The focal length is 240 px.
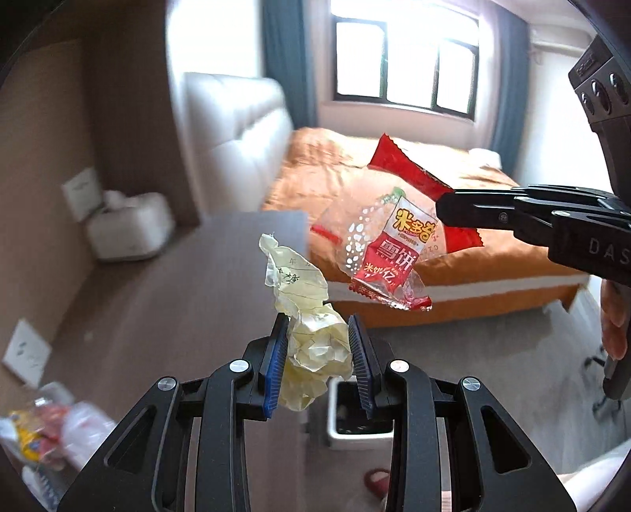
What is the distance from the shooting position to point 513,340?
1.010 metres

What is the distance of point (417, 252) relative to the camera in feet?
0.403

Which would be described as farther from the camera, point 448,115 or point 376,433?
point 448,115

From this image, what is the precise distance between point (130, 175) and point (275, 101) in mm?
1399

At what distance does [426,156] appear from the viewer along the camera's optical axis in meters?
1.665

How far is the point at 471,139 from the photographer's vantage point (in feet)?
6.748

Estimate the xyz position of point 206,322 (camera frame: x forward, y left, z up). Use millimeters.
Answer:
(270, 135, -73)

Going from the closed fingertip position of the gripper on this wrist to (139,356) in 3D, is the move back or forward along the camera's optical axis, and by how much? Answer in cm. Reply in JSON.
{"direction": "forward", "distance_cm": 9.3}

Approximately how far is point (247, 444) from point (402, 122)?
2.654m

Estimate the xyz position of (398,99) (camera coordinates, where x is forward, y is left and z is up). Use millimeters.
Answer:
(2004, -851, 1708)

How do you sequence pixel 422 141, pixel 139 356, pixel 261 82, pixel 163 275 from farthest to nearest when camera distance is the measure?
1. pixel 422 141
2. pixel 261 82
3. pixel 163 275
4. pixel 139 356

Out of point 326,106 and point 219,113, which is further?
point 326,106

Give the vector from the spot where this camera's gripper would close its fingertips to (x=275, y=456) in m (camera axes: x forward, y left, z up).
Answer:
(0.029, 0.036, -0.135)

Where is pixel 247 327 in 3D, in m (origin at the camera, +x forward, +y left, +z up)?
(0.268, 0.080, -0.075)

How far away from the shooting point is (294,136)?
1.708 metres

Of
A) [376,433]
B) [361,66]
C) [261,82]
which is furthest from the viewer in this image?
[361,66]

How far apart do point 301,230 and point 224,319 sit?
206 millimetres

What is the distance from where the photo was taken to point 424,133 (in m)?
2.110

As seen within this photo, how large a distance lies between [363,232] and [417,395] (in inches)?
3.28

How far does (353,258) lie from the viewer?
0.126 metres

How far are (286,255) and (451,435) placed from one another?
10.5 centimetres

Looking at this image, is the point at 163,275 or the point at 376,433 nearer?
the point at 163,275

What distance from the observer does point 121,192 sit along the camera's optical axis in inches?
14.45

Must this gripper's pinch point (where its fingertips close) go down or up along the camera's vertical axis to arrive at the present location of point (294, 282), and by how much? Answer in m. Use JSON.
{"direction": "up", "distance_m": 0.025}

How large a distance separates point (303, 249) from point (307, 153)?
1.294m

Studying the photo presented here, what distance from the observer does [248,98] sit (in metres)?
0.826

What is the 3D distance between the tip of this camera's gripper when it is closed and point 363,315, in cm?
81.9
